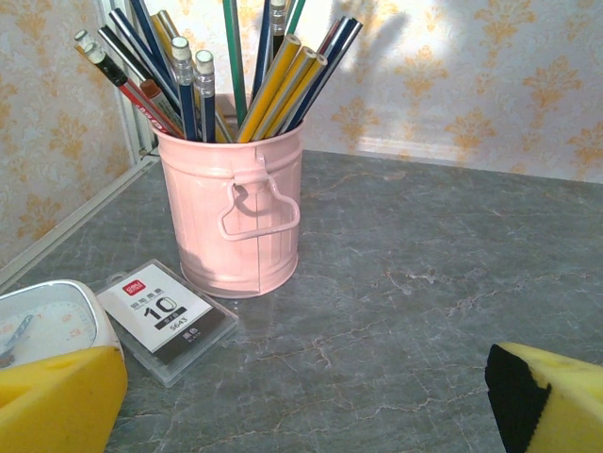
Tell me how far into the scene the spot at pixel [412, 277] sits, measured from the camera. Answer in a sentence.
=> It's about 28.3 centimetres away.
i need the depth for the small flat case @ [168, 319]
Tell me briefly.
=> About 22.8 centimetres.
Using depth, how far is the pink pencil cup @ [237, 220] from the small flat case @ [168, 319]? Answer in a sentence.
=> It comes to 7.6 centimetres.
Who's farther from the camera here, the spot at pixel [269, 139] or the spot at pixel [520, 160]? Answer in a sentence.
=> The spot at pixel [520, 160] lies farther out.
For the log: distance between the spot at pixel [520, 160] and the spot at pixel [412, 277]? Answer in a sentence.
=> The distance is about 28.8 centimetres.
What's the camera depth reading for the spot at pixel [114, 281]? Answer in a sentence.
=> That's 26.9 centimetres.
